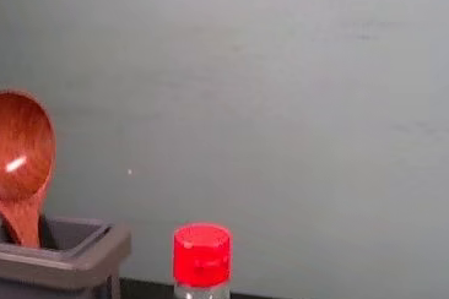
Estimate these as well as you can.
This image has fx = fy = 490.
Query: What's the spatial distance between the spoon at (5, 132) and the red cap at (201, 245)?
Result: 13.8 centimeters
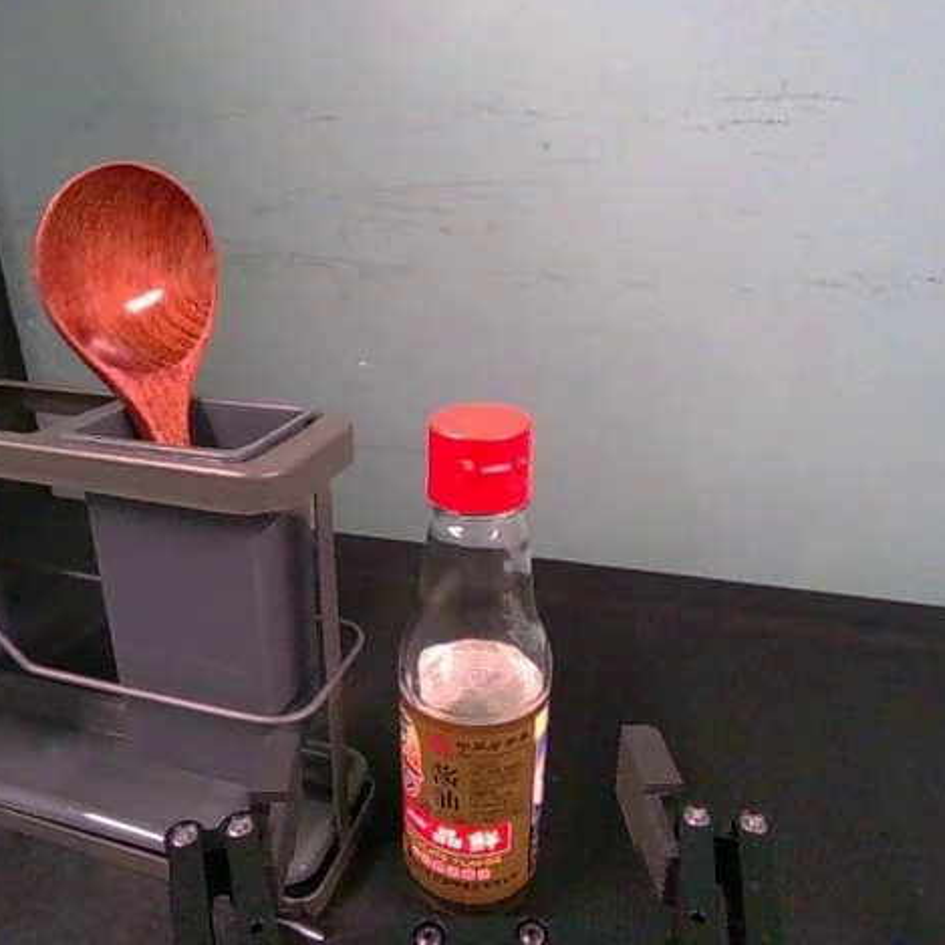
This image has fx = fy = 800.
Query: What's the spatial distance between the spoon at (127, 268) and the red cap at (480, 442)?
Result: 13.7 centimeters
